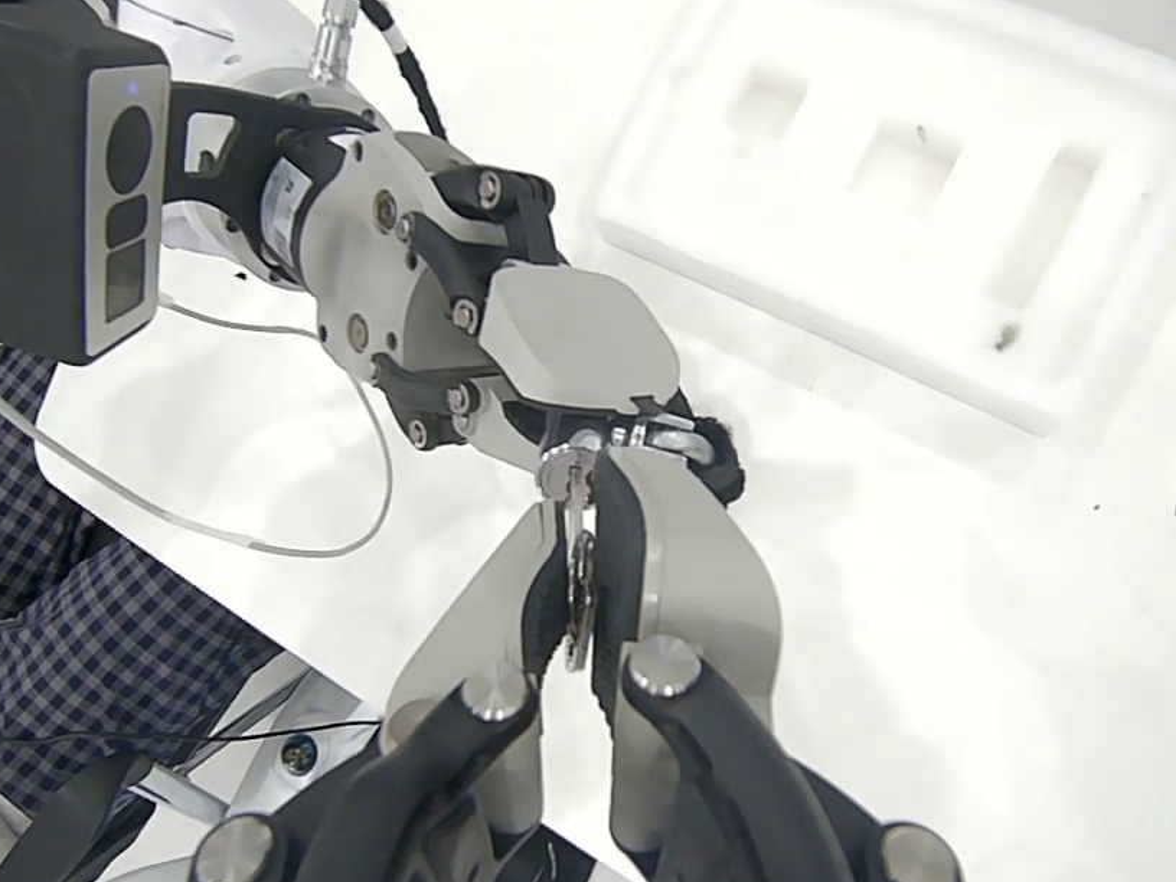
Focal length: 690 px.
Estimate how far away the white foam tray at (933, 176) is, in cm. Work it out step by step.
True size ≈ 31.4 cm
Edges: (663, 53), (1156, 270)
Size in the image = √((1156 − 663)² + (270 − 53)²) = 539 px
Distance = focal length × true size ÷ size in the image = 690 × 31.4 ÷ 539 = 40.2 cm
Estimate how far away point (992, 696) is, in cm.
39.9
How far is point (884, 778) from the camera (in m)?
0.413
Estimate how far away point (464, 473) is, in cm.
49.2
